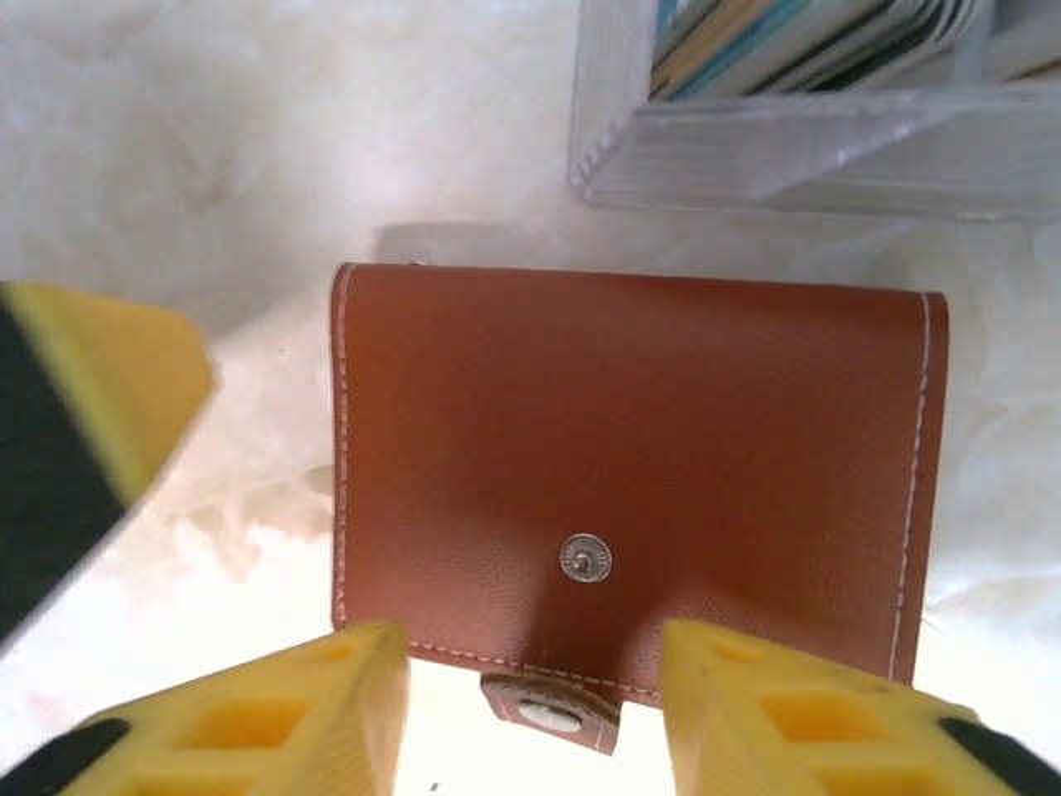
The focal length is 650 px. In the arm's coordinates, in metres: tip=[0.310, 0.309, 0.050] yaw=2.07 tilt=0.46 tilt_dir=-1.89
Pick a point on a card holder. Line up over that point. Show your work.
Card holder: pixel (639, 465)
Where the gripper would land: (572, 593)
Error right in the image ≈ 0.010 m
Error up in the image ≈ 0.023 m
Image right, in the arm's axes = (cos(yaw), sin(yaw)) = (cos(2.07), sin(2.07)) = (-0.479, 0.878)
Image up, in the arm's axes = (-sin(yaw), cos(yaw)) = (-0.878, -0.479)
Move = error right * image right + error up * image up = 0.010 * (-0.479, 0.878) + 0.023 * (-0.878, -0.479) = (-0.025, -0.002) m
New position = tip + move = (0.310, 0.309) + (-0.025, -0.002) = (0.285, 0.307) m
Distance to move = sqrt((-0.025)^2 + (-0.002)^2) = 0.025 m
Lined up before the move (within 0.02 m)? 0.025 >= 0.02, so no
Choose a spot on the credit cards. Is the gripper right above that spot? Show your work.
Credit cards: pixel (796, 42)
Where the gripper would land: (572, 593)
Error right in the image ≈ 0.031 m
Error up in the image ≈ 0.076 m
Image right, in the arm's axes = (cos(yaw), sin(yaw)) = (cos(2.07), sin(2.07)) = (-0.479, 0.878)
Image up, in the arm's axes = (-sin(yaw), cos(yaw)) = (-0.878, -0.479)
Move = error right * image right + error up * image up = 0.031 * (-0.479, 0.878) + 0.076 * (-0.878, -0.479) = (-0.082, -0.009) m
New position = tip + move = (0.310, 0.309) + (-0.082, -0.009) = (0.228, 0.300) m
Distance to move = sqrt((-0.082)^2 + (-0.009)^2) = 0.082 m
Lined up (within 0.02 m)? 0.082 >= 0.02, so no
